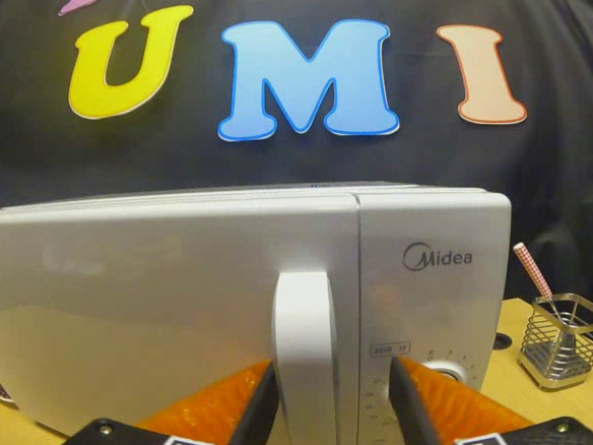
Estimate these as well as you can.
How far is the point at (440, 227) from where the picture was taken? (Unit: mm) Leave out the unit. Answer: 121
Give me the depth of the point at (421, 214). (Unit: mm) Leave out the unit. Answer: 122
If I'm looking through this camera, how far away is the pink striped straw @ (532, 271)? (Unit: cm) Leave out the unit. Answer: 29.4
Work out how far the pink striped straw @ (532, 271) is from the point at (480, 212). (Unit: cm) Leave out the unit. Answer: 26.0
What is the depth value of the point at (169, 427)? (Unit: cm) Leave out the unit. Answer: 8.0
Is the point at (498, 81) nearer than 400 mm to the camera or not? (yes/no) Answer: no
